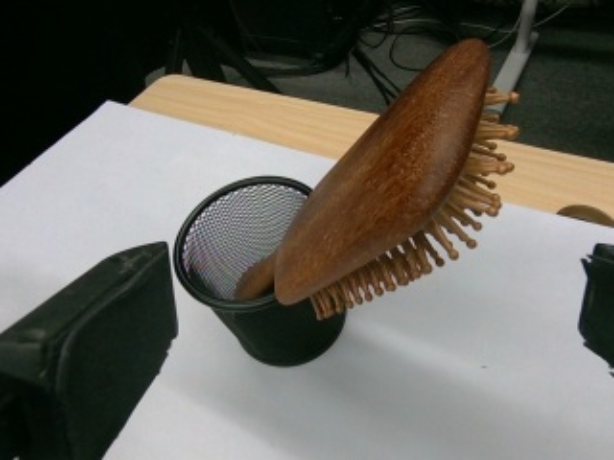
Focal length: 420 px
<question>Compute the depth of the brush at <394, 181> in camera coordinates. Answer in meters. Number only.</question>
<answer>0.115</answer>
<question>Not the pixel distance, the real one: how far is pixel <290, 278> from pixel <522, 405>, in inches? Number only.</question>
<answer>6.9</answer>
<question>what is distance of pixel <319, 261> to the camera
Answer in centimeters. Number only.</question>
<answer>15.0</answer>
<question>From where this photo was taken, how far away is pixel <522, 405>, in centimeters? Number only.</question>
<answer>24.1</answer>
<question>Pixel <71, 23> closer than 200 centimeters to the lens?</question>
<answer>Yes</answer>
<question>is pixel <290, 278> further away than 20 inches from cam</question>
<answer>No</answer>
